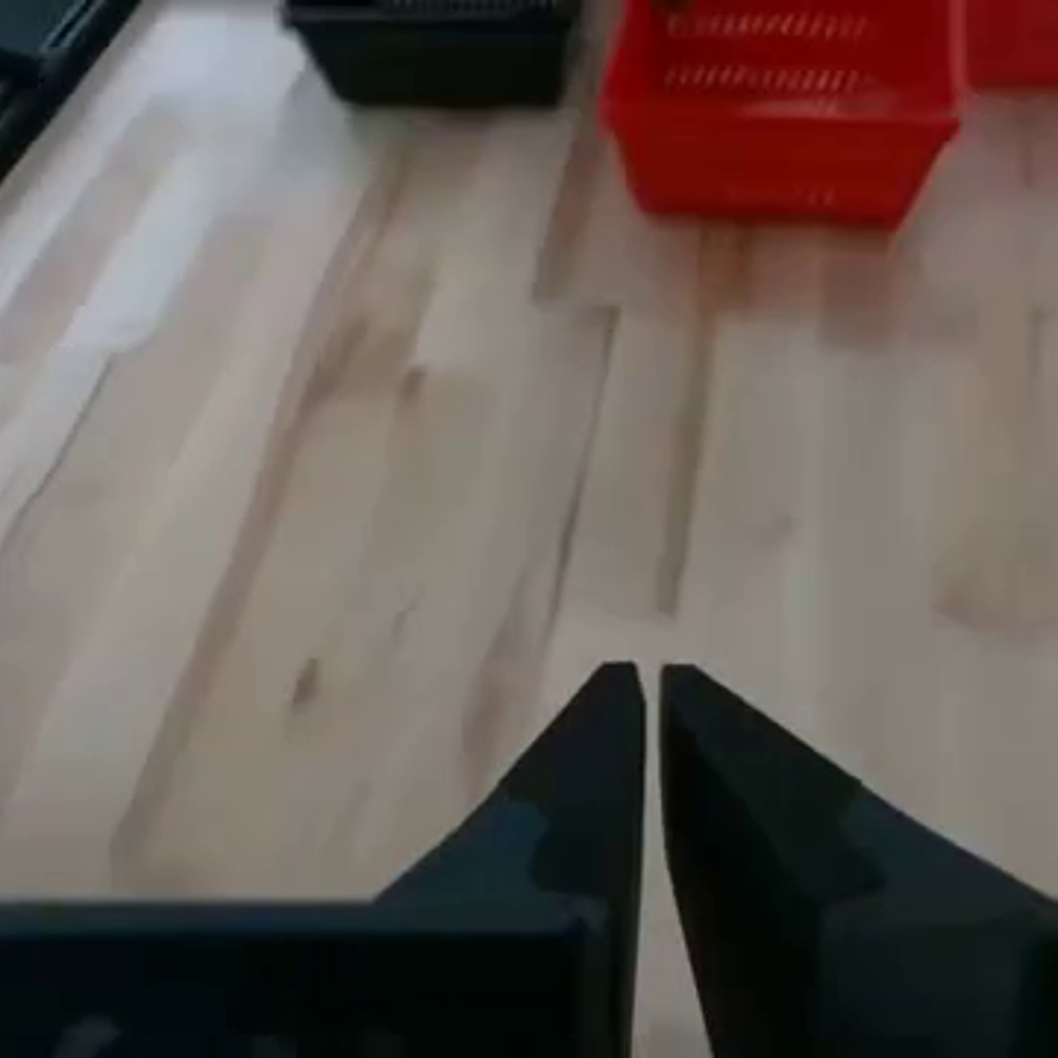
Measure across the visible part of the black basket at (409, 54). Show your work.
Physical span ≈ 14.0 cm
Edge pixels: (310, 54), (568, 54)
Span in the image = 568 - 310 = 258 px
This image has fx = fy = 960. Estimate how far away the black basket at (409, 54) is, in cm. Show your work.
Distance = focal length * physical span / span in the image = 960 * 14.0 / 258 = 52.1 cm
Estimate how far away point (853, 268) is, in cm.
42.5
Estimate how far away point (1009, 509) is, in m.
0.35
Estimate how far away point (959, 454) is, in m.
0.36
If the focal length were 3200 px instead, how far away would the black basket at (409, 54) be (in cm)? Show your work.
Distance = focal length * physical span / span in the image = 3200 * 14.0 / 258 = 173.6 cm
